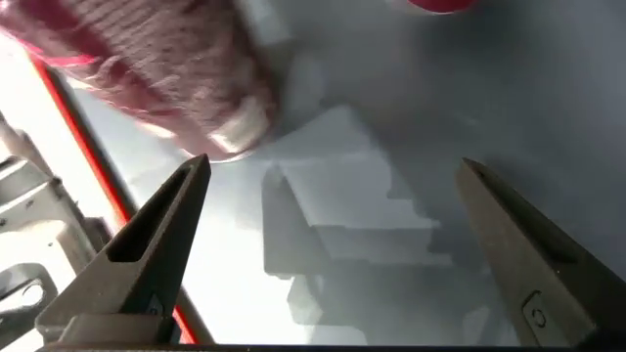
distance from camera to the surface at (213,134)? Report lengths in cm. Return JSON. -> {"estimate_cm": 13.8}
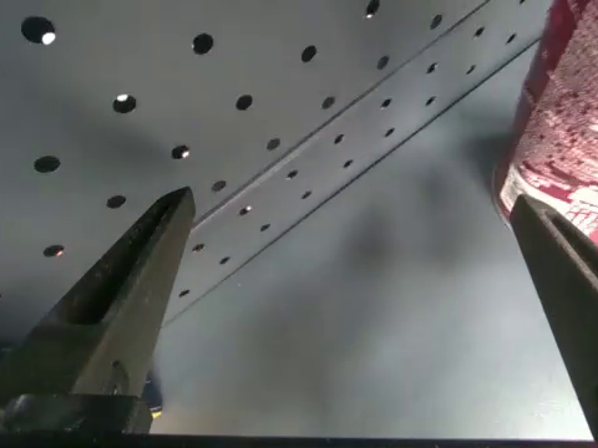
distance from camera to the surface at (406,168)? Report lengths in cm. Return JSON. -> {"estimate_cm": 19.5}
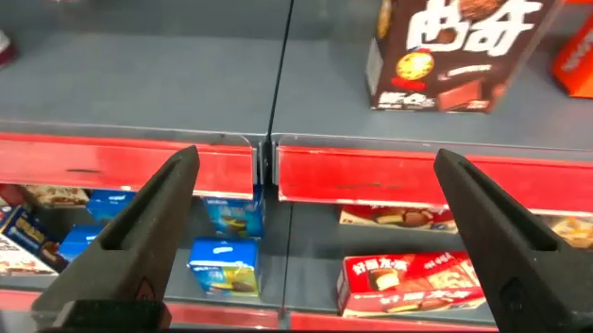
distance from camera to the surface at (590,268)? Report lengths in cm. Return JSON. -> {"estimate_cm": 7.0}
